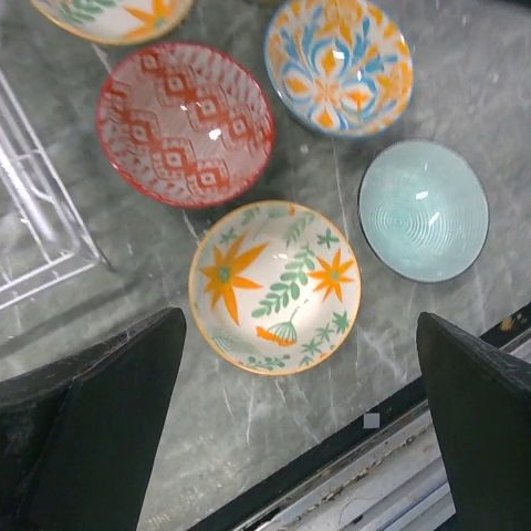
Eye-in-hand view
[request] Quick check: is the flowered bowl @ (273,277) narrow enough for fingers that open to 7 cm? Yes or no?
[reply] No
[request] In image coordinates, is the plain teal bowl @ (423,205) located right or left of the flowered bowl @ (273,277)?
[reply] right
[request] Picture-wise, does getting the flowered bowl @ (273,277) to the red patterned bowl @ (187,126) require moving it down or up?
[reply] up
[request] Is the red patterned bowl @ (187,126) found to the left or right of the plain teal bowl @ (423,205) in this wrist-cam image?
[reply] left
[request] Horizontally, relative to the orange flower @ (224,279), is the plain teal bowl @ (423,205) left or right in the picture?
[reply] right
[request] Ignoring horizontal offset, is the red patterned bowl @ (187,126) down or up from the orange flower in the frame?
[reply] up
